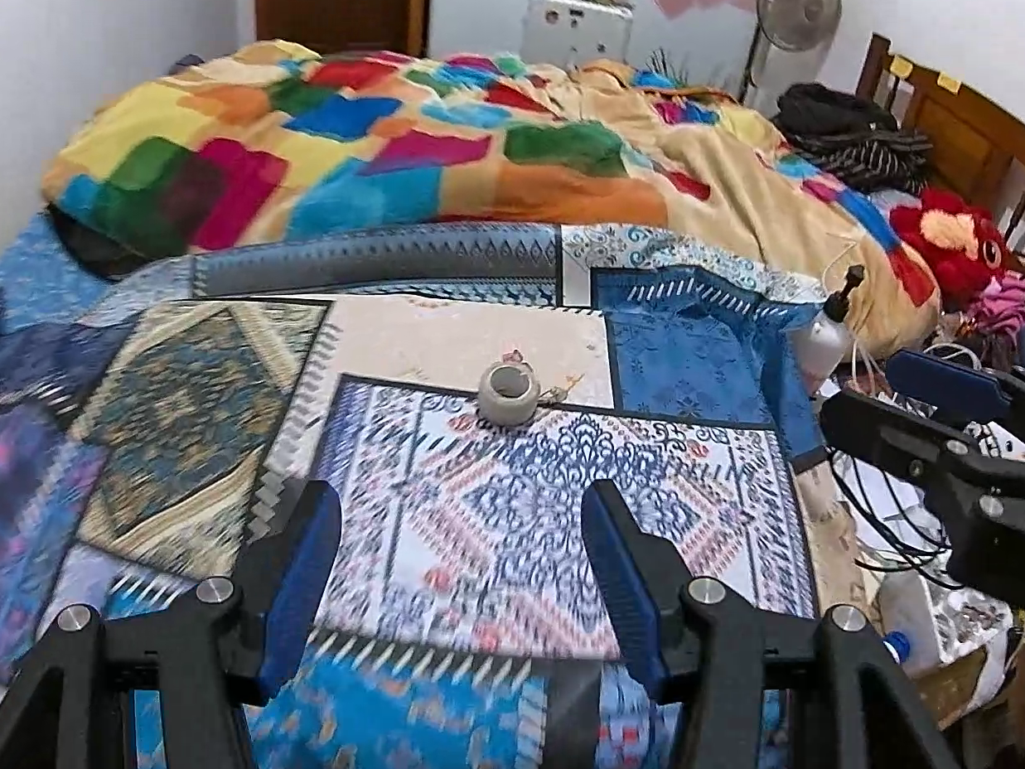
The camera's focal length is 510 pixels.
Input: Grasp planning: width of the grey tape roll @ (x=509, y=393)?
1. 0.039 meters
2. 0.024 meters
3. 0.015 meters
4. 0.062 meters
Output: 1
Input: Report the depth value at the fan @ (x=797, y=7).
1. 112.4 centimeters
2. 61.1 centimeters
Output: 1
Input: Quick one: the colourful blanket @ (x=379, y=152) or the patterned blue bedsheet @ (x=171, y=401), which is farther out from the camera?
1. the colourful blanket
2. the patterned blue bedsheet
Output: 1
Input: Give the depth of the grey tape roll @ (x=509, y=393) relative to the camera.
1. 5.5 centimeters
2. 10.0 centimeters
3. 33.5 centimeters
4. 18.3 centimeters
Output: 3
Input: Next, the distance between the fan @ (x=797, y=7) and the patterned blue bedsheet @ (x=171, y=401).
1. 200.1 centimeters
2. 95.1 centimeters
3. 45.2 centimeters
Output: 1
